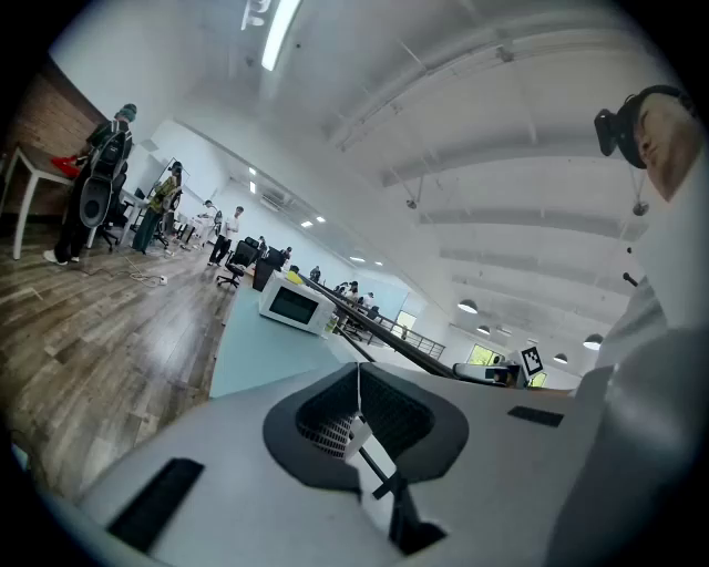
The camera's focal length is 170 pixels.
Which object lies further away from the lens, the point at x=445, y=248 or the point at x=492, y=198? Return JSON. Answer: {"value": "point at x=445, y=248"}
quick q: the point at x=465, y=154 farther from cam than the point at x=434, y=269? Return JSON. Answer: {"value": false}
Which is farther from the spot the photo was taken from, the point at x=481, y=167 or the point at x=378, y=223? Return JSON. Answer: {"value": "point at x=378, y=223"}
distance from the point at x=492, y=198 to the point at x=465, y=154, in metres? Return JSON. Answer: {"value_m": 1.02}
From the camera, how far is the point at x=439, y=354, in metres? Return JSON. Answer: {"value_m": 5.02}
